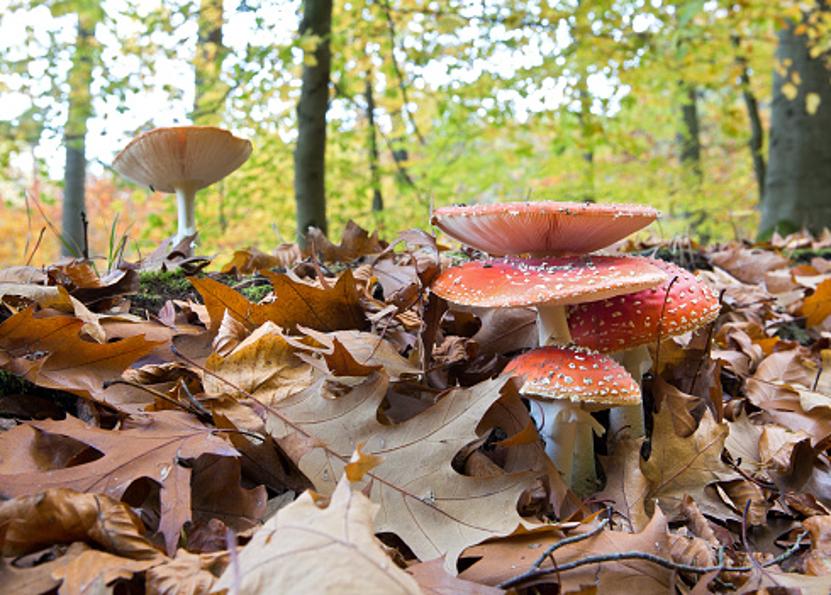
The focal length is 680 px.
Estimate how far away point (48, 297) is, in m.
0.38
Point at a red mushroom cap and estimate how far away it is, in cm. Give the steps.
Location: (545, 280)
Opposite edges: (431, 287), (665, 275)
Size in pixels = sqrt((665 - 431)^2 + (287 - 275)^2) = 234 px
Real size: about 11.6 cm
Depth = focal length * real size / size in pixels = 680 * 11.6 / 234 = 33.7 cm
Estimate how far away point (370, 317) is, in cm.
40.7
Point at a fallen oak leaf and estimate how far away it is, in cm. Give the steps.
Location: (406, 460)
Opposite edges: (219, 372), (521, 521)
Size in pixels = sqrt((521 - 219)^2 + (521 - 372)^2) = 337 px
Real size: about 15.3 cm
Depth = focal length * real size / size in pixels = 680 * 15.3 / 337 = 30.9 cm
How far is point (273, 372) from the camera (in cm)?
35.4
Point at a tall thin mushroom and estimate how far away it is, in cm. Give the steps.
Location: (182, 165)
Opposite edges: (122, 175), (250, 155)
Size in pixels = sqrt((250 - 122)^2 + (175 - 155)^2) = 130 px
Real size: about 11.2 cm
Depth = focal length * real size / size in pixels = 680 * 11.2 / 130 = 58.6 cm
